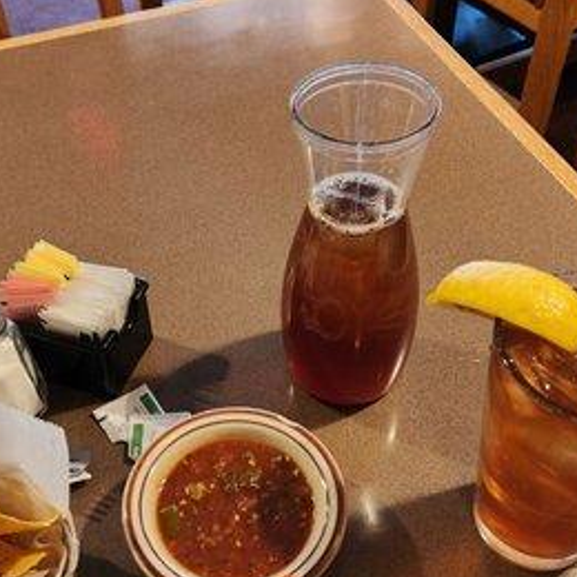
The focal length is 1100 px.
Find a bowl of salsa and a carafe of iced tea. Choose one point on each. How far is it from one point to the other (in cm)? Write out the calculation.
Bowl of salsa: at (234, 511), depth ~ 59.7 cm
Carafe of iced tea: at (353, 229), depth ~ 60.7 cm
Difference across the image ~ 16.8 cm
Depth difference = 60.7 - 59.7 = 1.0 cm
Distance = sqrt(difference across the image**2 + depth difference**2) = sqrt(16.8**2 + 1.0**2) = 16.8 cm
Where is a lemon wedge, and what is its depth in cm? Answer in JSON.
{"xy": [518, 300], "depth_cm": 53.7}
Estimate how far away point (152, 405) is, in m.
0.697
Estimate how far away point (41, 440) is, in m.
0.556
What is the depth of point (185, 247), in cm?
81.4
